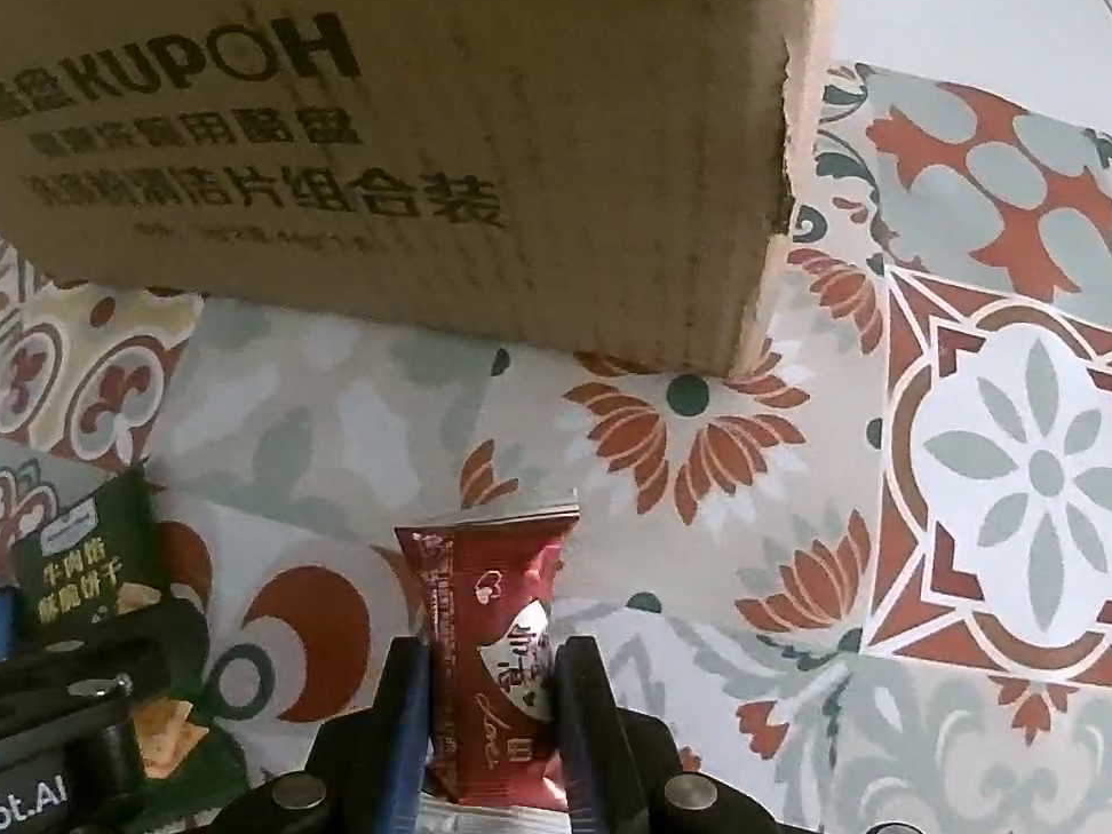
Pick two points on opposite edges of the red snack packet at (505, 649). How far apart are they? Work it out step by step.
Physical span ≈ 4.9 cm
Opposite edges: (487, 520), (527, 806)
Span in the image = √((527 - 487)² + (806 - 520)²) = 289 px
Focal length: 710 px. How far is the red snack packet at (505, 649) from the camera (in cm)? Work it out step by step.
Distance = focal length · physical span / span in the image = 710 · 4.9 / 289 = 12.0 cm
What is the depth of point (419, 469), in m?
0.16
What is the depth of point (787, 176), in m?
0.09
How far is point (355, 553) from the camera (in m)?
0.15
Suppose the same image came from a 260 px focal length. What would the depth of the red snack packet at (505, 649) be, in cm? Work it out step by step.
Distance = focal length · physical span / span in the image = 260 · 4.9 / 289 = 4.4 cm
